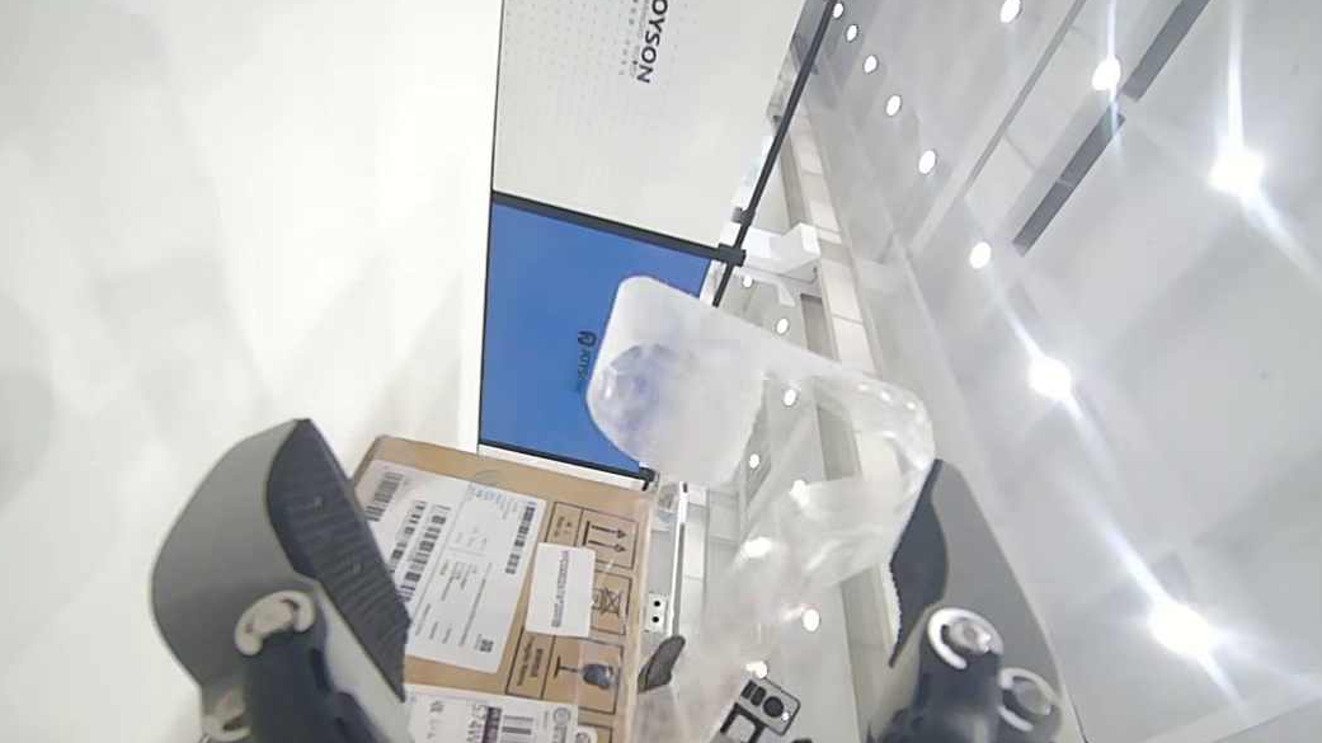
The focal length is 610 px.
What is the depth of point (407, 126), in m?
0.277
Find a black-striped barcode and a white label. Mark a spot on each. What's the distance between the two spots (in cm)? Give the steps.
Black-striped barcode: pixel (390, 484), depth ≈ 30.1 cm
White label: pixel (564, 573), depth ≈ 29.8 cm
Difference across the image ≈ 9.8 cm
Depth difference = 30.1 - 29.8 = 0.3 cm
Total distance = sqrt(difference across the image^2 + depth difference^2) = sqrt(9.8^2 + 0.3^2) = 9.8 cm
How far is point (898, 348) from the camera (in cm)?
653.4
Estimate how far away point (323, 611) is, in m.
0.083
